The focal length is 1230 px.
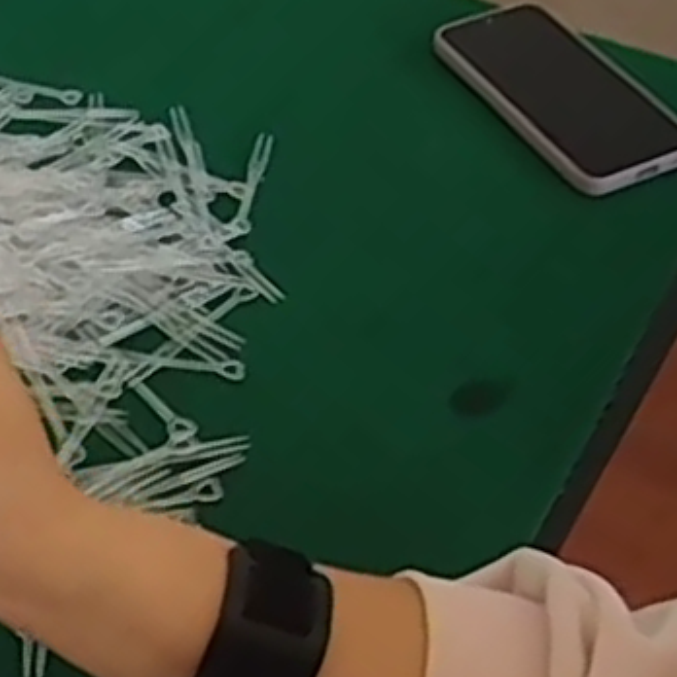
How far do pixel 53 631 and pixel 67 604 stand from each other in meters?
0.014

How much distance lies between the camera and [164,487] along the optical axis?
51.2 cm

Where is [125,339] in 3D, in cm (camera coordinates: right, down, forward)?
(-9.8, 0.0, 56.1)

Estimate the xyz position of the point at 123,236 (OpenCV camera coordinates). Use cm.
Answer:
(-10.5, -5.0, 59.6)

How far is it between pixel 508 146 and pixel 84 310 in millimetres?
252

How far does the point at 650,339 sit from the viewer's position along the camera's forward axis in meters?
0.563

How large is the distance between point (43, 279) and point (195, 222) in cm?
8.8

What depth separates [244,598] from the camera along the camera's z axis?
38.5 cm

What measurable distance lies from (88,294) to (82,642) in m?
0.224

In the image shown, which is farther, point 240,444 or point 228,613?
point 240,444

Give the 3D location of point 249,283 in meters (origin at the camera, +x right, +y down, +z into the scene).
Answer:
(-0.043, -0.027, 0.593)

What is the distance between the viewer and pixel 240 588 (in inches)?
15.18

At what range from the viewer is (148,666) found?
1.245ft

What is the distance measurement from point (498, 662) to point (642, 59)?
0.435 meters

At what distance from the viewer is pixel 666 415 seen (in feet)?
4.985

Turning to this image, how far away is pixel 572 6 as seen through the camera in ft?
6.291

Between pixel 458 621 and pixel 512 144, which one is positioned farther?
pixel 512 144

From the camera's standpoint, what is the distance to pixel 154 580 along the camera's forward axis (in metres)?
0.375

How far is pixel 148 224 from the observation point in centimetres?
61.0

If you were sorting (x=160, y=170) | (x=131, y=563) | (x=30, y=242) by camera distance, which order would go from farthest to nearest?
1. (x=160, y=170)
2. (x=30, y=242)
3. (x=131, y=563)

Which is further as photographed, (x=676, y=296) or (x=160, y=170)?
(x=160, y=170)

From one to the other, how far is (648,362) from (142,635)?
282mm

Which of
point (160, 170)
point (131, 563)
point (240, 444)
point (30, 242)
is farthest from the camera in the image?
point (160, 170)
